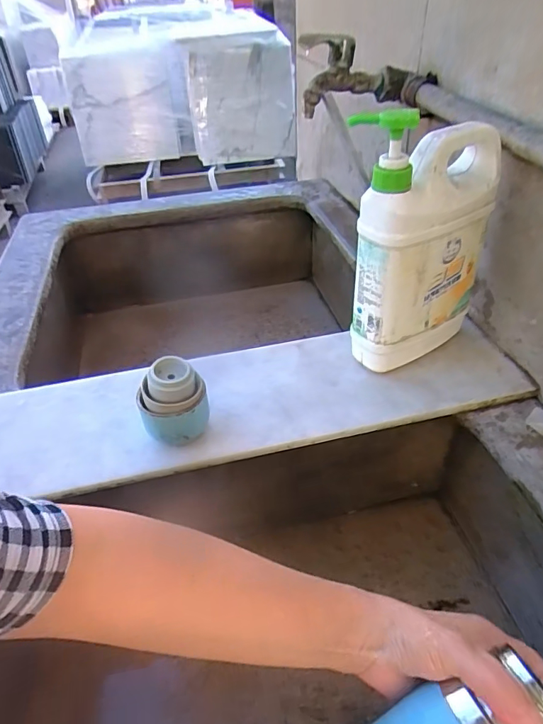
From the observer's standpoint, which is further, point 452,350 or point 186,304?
point 186,304

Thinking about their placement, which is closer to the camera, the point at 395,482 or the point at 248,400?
the point at 248,400

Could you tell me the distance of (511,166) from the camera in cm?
45.6

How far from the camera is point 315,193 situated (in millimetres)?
973

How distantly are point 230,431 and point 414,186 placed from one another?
0.279 m

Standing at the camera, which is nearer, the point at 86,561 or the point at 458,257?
the point at 86,561

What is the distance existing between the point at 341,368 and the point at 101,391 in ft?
0.868

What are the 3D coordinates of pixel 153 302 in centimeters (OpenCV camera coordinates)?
(-26.8, -13.5, 105.1)

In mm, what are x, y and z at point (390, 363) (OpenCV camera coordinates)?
(129, 1, 497)

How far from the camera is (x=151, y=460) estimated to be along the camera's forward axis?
1.411ft

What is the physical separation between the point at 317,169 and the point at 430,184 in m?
0.783

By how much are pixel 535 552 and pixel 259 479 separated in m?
0.297

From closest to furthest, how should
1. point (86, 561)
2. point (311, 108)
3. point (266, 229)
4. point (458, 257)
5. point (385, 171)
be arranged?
point (86, 561) < point (385, 171) < point (458, 257) < point (311, 108) < point (266, 229)

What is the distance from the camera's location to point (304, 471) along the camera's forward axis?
0.549 meters

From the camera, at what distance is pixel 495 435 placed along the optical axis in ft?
1.486

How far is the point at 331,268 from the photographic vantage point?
0.999 meters

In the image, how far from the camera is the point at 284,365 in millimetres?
527

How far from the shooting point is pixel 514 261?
1.599ft

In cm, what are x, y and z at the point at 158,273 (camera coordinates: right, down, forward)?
(-24.8, -19.5, 101.4)

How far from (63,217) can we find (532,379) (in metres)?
0.863

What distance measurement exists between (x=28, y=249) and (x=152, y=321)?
29.1cm

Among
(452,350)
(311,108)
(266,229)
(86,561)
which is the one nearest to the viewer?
(86,561)

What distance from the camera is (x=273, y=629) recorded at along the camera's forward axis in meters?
0.287
